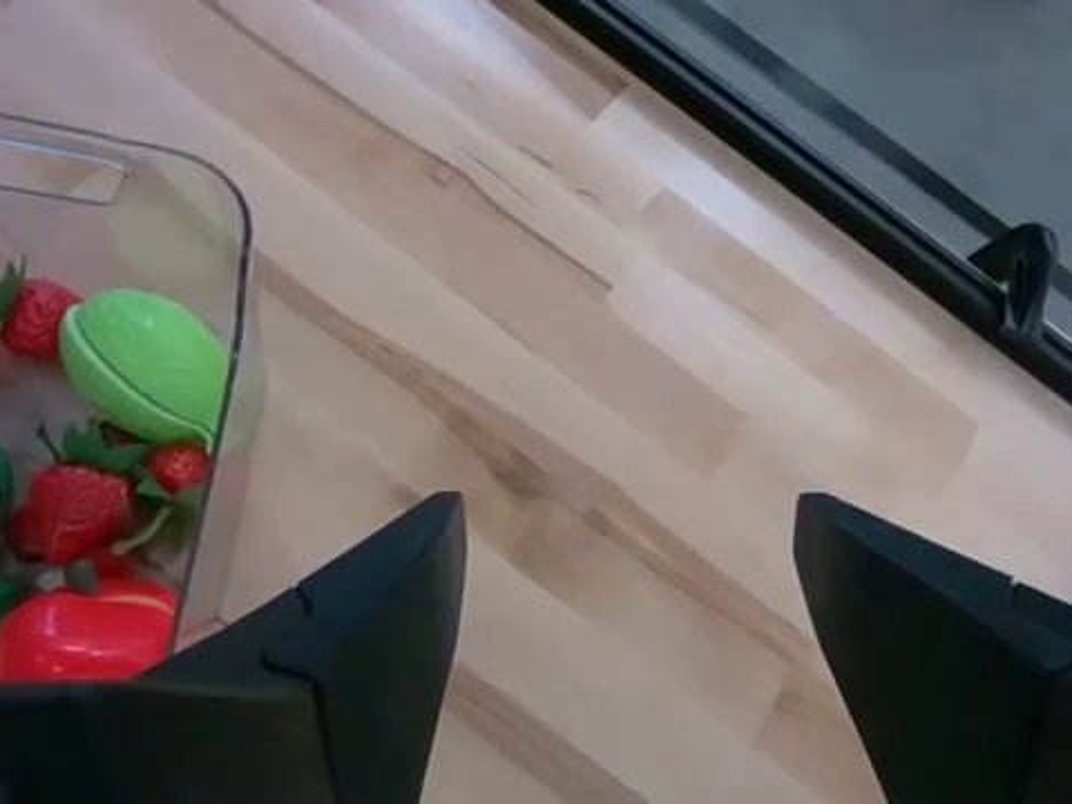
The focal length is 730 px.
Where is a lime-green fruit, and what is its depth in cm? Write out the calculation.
Location: (146, 356)
Edges: (59, 336), (225, 391)
Apparent span = sqrt((225 - 59)**2 + (391 - 336)**2) = 175 px
Physical span ~ 6.2 cm
Distance from the camera = focal length * physical span / apparent span = 730 * 6.2 / 175 = 25.9 cm
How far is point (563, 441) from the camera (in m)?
0.343
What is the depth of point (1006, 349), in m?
0.422
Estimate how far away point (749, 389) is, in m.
0.377
